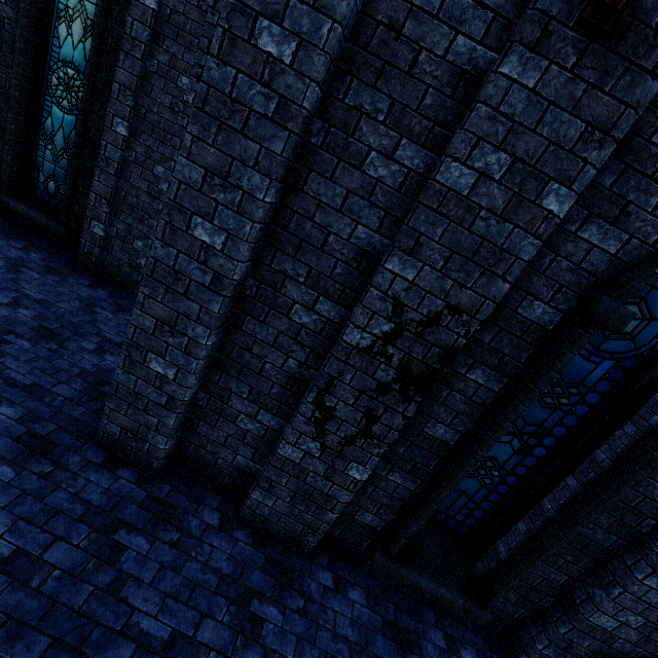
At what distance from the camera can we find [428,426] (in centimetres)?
346

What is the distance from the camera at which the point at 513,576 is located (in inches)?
142

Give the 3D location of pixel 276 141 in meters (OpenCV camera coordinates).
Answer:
(-0.41, -1.46, 2.56)

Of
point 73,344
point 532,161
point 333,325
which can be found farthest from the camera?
point 73,344

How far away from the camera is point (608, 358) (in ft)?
11.1

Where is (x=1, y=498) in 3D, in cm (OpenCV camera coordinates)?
(-303, 157, 305)

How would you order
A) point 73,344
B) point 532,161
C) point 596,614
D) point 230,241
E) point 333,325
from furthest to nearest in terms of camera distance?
point 73,344 > point 596,614 > point 333,325 > point 230,241 > point 532,161

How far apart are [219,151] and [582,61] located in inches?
102

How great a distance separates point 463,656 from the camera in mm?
3812

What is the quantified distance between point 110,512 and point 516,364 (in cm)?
430

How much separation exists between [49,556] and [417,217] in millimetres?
4243

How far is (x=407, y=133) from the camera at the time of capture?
2656 millimetres

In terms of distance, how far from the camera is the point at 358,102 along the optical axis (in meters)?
2.64

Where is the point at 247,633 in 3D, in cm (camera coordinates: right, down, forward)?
(-76, 283, 305)

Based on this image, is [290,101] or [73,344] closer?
[290,101]

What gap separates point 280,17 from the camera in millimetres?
2305

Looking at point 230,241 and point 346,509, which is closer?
point 230,241

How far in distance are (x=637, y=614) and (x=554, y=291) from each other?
3.62m

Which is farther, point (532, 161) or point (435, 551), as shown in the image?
point (435, 551)

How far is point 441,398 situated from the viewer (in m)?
3.34

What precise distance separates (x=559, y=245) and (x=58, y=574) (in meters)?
5.06

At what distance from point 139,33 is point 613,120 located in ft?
22.2

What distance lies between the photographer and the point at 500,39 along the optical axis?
2.38m
